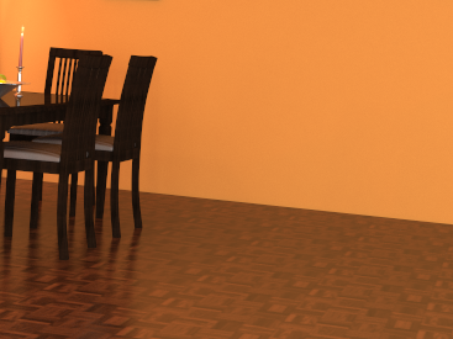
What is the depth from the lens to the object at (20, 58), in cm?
499.6
